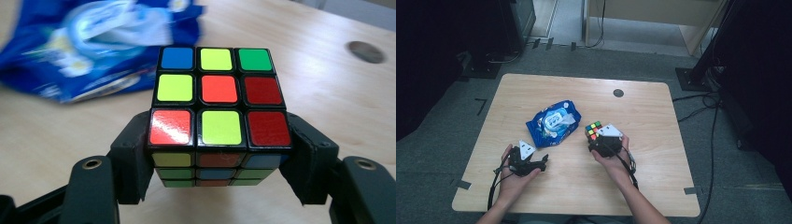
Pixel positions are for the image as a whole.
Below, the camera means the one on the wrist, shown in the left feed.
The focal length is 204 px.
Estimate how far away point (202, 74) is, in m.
0.090
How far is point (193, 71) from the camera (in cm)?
9.1
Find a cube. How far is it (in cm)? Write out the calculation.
Location: (217, 93)
Edges: (150, 116), (285, 116)
Span in the image = 285 - 150 = 135 px
Physical span ≈ 5.2 cm
Distance from the camera = focal length · physical span / span in the image = 204 · 5.2 / 135 = 7.9 cm
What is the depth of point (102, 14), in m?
0.212
